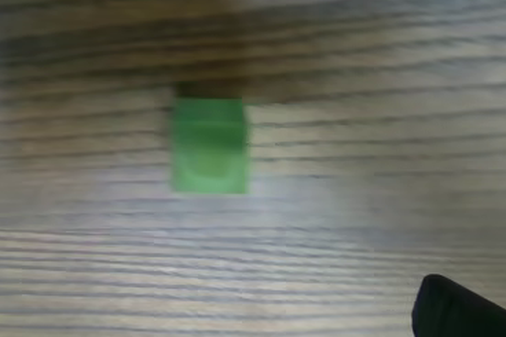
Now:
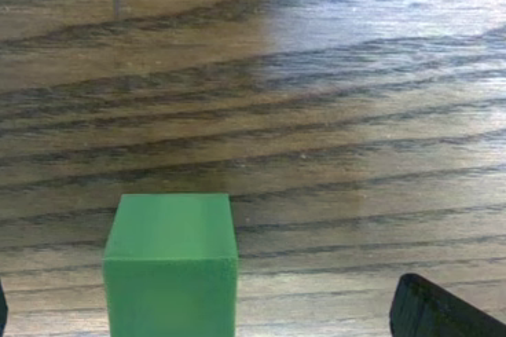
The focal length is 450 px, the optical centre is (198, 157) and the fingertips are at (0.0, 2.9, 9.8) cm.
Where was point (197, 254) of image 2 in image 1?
[225, 124]
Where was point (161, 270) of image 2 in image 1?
[204, 132]
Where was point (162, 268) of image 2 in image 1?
[205, 131]
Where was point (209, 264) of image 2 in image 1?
[232, 130]
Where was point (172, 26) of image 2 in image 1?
out of view
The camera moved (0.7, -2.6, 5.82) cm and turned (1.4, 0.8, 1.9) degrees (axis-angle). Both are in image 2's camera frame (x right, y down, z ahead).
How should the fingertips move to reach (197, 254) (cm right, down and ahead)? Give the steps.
In image 1: (225, 124)
Lens distortion: small
With the camera's turn undone = (225, 124) rotated by (-1.4, -0.8, -1.9) degrees = (218, 134)
Shift in y = 134 - 254 = -120 px
Pixels from centre = 134 - 157 = -23 px
Depth = (focal length * move down - pixels from centre * move ahead) / shift = (450 * (-2.6) - (-23) * 5.82) / (-120) = (-1170 - (-133.86)) / (-120) = -1036.14 / (-120) = 8.6 cm
Right of the camera = (x - centre x) * depth / focal length = (197 - 198) * 8.6 / 450 = 0.0 cm
Down from the camera = (y - centre y) * depth / focal length = (254 - 157) * 8.6 / 450 = 1.9 cm
From the fingertips = (right, down, depth) - fingertips = (0.0, 1.9, 8.6) - (0.0, 2.9, 9.8) = (0.0, -1.0, -1.2) cm
Between the fingers? maybe
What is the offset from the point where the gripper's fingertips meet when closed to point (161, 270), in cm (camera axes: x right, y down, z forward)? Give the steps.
In image 1: (204, 132)
Lens distortion: small
With the camera's turn undone = (204, 132) rotated by (-1.4, -0.8, -1.9) degrees = (197, 143)
Shift in y = 143 - 270 = -127 px
Pixels from centre = 143 - 157 = -14 px
Depth = (focal length * move down - pixels from centre * move ahead) / shift = (450 * (-2.6) - (-14) * 5.82) / (-127) = (-1170 - (-81.48)) / (-127) = -1088.52 / (-127) = 8.6 cm
Right of the camera = (x - centre x) * depth / focal length = (161 - 198) * 8.6 / 450 = -0.7 cm
Down from the camera = (y - centre y) * depth / focal length = (270 - 157) * 8.6 / 450 = 2.2 cm
From the fingertips = (right, down, depth) - fingertips = (-0.7, 2.2, 8.6) - (0.0, 2.9, 9.8) = (-0.7, -0.7, -1.2) cm
Between the fingers? maybe
